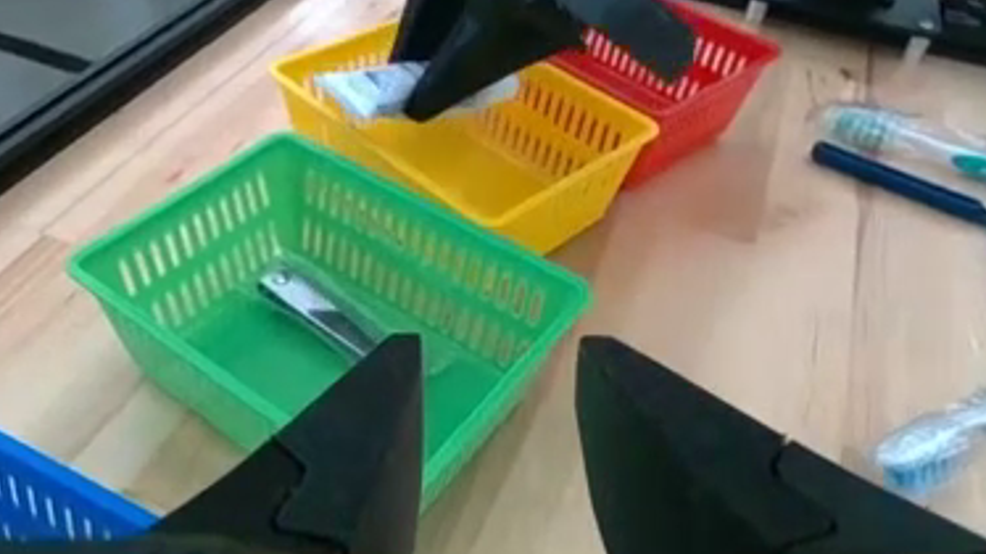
- Which side of the green basket located at 293,207 do I nudge, left or right, so it ends up closer to the middle of the image?
- Left.
- Which way should the green basket located at 293,207 be pushed to move it toward the middle of the photo, right or left?
- Right.
